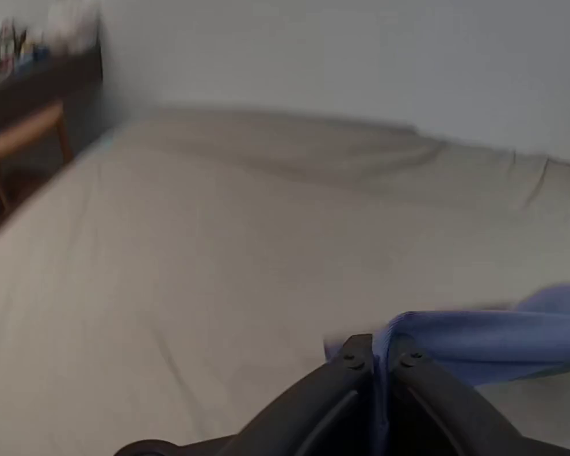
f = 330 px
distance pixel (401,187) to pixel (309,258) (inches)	12
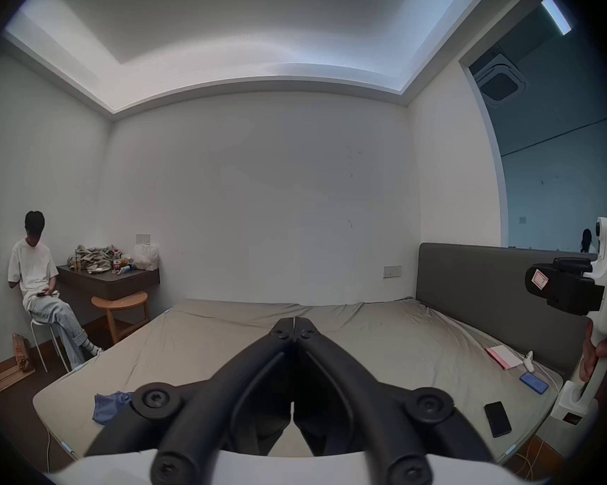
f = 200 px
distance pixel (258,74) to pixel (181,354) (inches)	83
